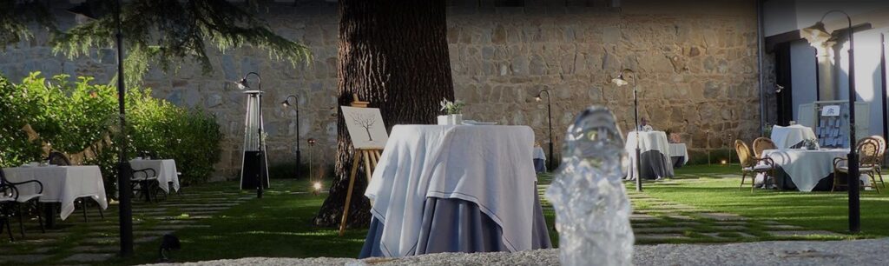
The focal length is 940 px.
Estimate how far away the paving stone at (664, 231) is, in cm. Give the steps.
Edges: (634, 230), (688, 229)
Physical size ≈ 33.8 cm
Apparent size = sqrt((688 - 634)^2 + (230 - 229)^2) = 54 px
Depth = focal length * physical size / apparent size = 940 * 33.8 / 54 = 588.4 cm
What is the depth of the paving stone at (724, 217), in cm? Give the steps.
Edges: (700, 216), (744, 217)
Physical size ≈ 32.3 cm
Apparent size = sqrt((744 - 700)^2 + (217 - 216)^2) = 44 px
Depth = focal length * physical size / apparent size = 940 * 32.3 / 44 = 690.0 cm
